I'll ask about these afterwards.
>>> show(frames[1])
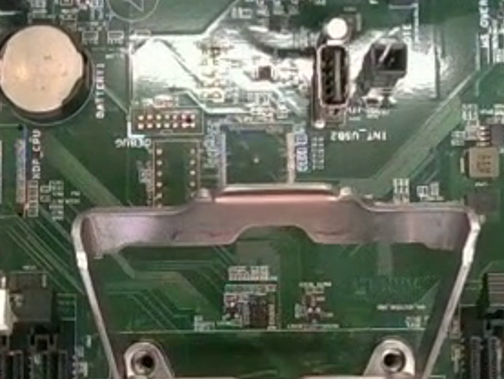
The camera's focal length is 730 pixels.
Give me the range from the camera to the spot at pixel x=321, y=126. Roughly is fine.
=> 168mm, roughly.
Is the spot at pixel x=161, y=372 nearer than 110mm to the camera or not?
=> No.
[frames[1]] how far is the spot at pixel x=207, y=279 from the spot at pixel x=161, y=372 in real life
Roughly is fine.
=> Looks like 23mm.
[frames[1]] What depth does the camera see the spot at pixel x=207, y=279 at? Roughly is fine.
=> That's 162mm.
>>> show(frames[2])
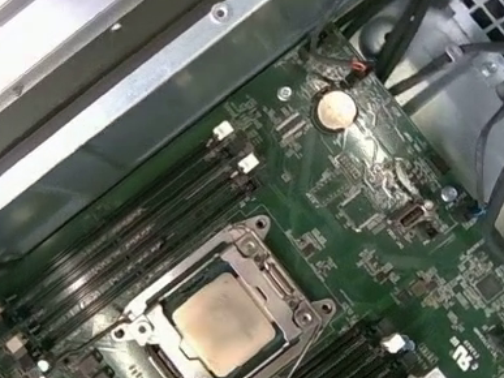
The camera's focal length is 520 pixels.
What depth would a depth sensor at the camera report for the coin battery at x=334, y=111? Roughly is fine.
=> 275mm from the camera.
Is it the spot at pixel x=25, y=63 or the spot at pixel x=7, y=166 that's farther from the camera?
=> The spot at pixel x=25, y=63 is the more distant one.
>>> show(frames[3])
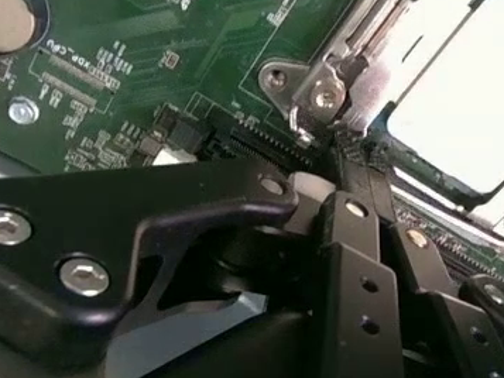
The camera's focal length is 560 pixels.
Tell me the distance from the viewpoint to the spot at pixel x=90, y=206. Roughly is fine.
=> Looks like 84mm.
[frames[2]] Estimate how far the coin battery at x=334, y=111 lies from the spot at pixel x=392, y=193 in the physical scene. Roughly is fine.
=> Close to 53mm.
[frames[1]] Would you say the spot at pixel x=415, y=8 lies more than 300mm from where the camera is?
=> No.
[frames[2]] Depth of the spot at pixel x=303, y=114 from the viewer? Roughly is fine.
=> Somewhere near 279mm.
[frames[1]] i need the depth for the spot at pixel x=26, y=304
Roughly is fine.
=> It's about 148mm away.
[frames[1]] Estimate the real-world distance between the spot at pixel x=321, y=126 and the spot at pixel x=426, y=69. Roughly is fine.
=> 28mm or so.
